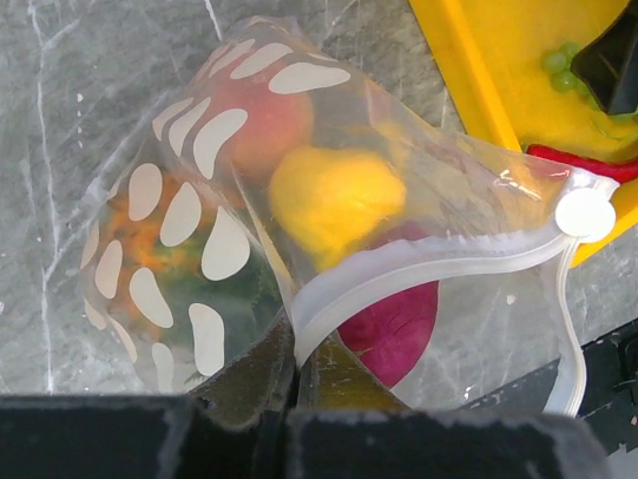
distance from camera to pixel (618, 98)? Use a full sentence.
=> Seen from the camera, pixel (618, 98) lies at a depth of 32.7 cm.
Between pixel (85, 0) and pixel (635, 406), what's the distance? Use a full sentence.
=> distance from pixel (85, 0) to pixel (635, 406) is roughly 58.1 cm
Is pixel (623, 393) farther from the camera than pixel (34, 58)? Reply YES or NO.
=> YES
